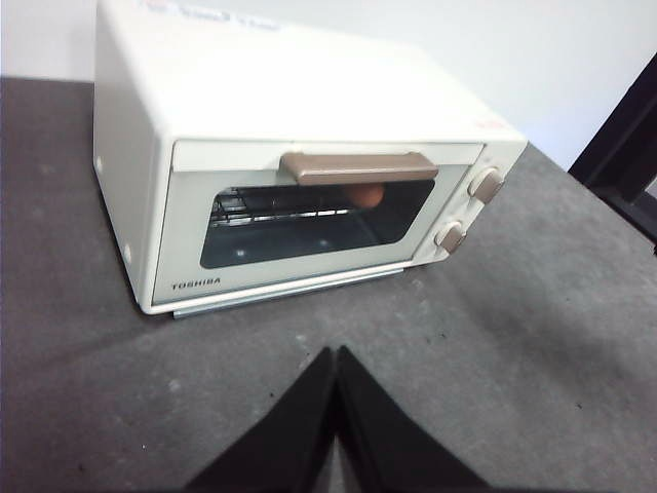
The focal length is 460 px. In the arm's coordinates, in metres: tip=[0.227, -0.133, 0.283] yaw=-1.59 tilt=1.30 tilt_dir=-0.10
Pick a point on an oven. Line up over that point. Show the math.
Oven: pixel (258, 92)
Where the gripper would land: below the image
Gap right in the image ≈ -0.052 m
Gap up in the image ≈ 0.263 m
Image right, in the arm's axes = (cos(yaw), sin(yaw)) = (cos(-1.59), sin(-1.59)) = (-0.019, -1.000)
Image up, in the arm's axes = (-sin(yaw), cos(yaw)) = (1.000, -0.019)
Move = gap right × image right + gap up × image up = -0.052 × (-0.019, -1.000) + 0.263 × (1.000, -0.019) = (0.264, 0.047) m
Target = tip + move = (0.227, -0.133) + (0.264, 0.047) = (0.491, -0.086) m
Distance to move = √(0.264² + 0.047²) = 0.268 m
Already lined up (within 0.02 m)? 0.268 ≥ 0.02, so no
